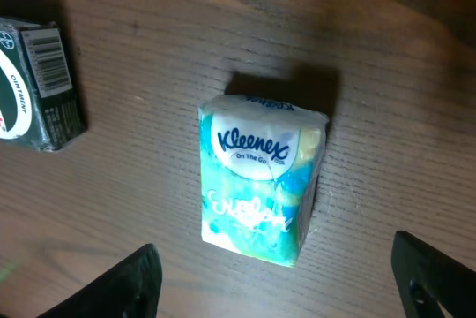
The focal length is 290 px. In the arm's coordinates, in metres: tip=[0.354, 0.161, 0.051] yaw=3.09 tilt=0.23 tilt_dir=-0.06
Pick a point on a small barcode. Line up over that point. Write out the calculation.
Small barcode: pixel (42, 40)
Going straight down, the gripper lands at: (284, 213)
Gap right in the picture ≈ -0.121 m
Gap up in the picture ≈ 0.065 m
Picture right, in the arm's axes = (cos(yaw), sin(yaw)) = (cos(3.09), sin(3.09)) = (-0.999, 0.052)
Picture up, in the arm's axes = (-sin(yaw), cos(yaw)) = (-0.052, -0.999)
Move = gap right * picture right + gap up * picture up = -0.121 * (-0.999, 0.052) + 0.065 * (-0.052, -0.999) = (0.117, -0.071) m
Goal = tip + move = (0.354, 0.161) + (0.117, -0.071) = (0.471, 0.090) m
Distance to move = sqrt(0.117^2 + (-0.071)^2) = 0.137 m
Lined up already (within 0.02 m)? 0.137 >= 0.02, so no
